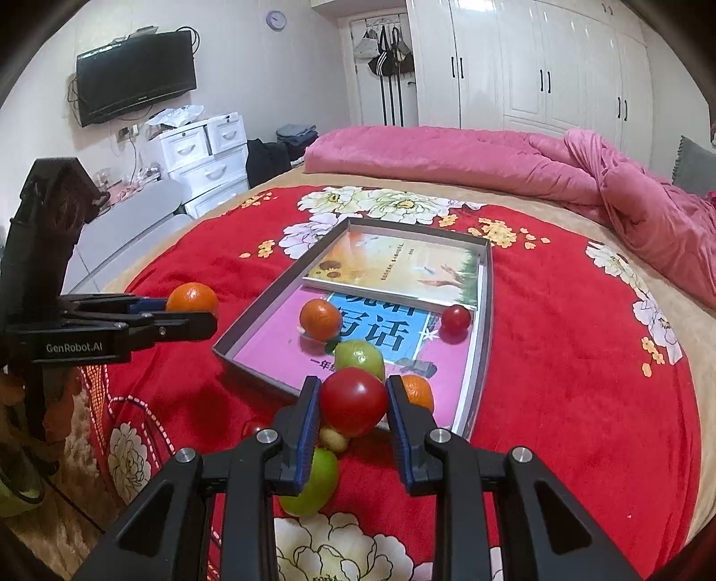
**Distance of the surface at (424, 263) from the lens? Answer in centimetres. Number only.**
34.6

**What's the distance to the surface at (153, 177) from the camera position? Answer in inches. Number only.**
38.4

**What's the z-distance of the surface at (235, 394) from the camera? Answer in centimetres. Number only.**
22.6

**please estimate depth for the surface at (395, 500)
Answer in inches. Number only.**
6.1

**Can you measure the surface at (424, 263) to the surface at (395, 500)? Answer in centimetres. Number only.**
27.9

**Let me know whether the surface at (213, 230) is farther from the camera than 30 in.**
no

